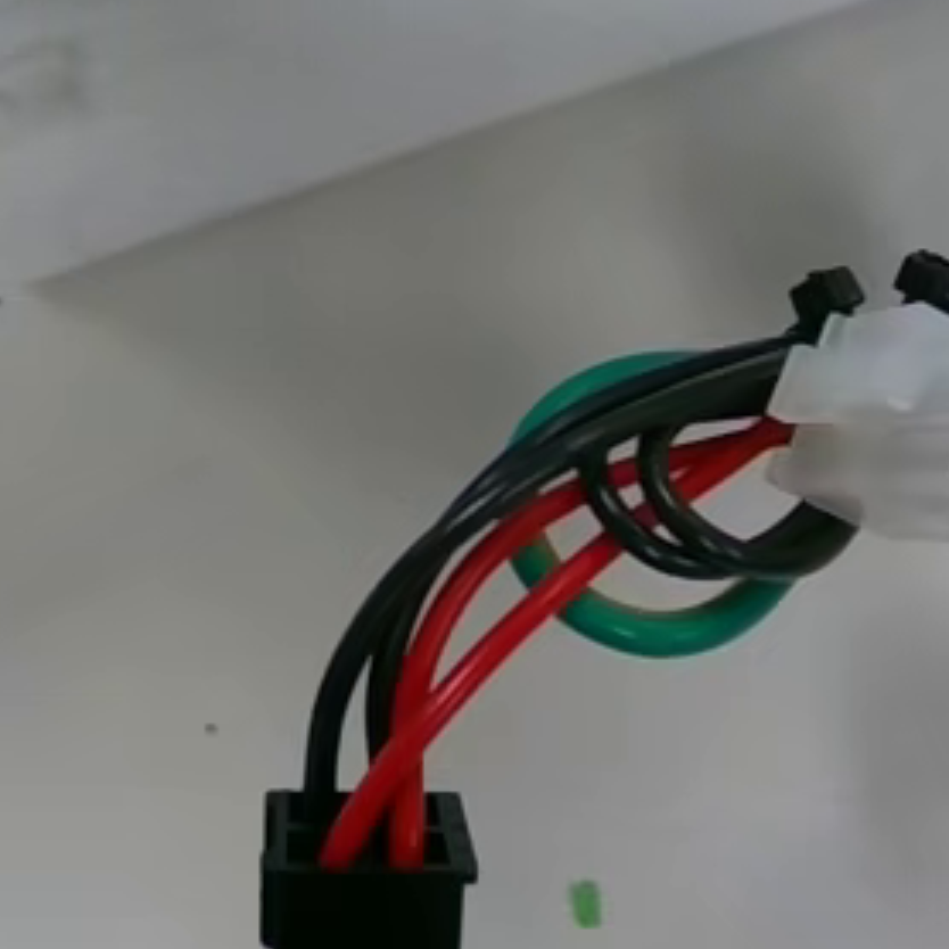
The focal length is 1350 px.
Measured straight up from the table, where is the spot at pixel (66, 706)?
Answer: Approx. 0.0 centimetres
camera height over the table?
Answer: Approx. 26.4 centimetres
